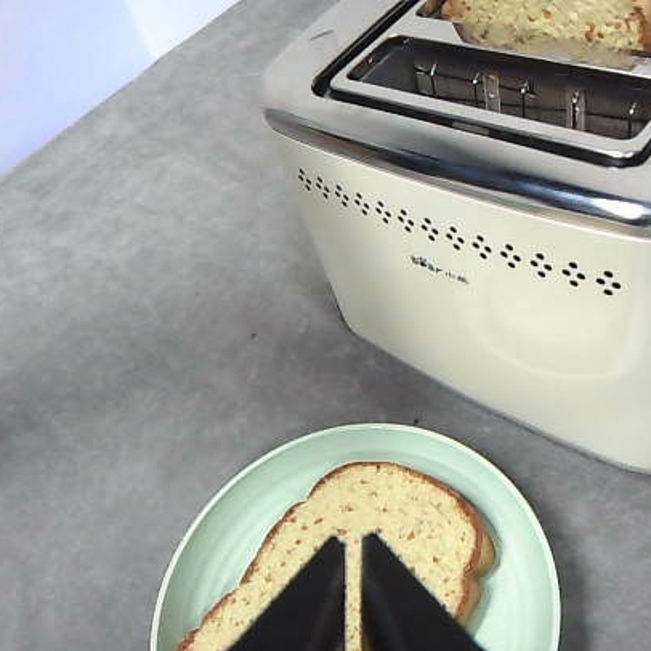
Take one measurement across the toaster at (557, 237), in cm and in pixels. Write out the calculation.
Real span ≈ 18.4 cm
Edges: (557, 48), (557, 440)
Span in pixels = 440 - 48 = 392 px
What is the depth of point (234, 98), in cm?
71.5
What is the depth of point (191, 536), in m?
0.395
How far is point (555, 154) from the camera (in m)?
0.262
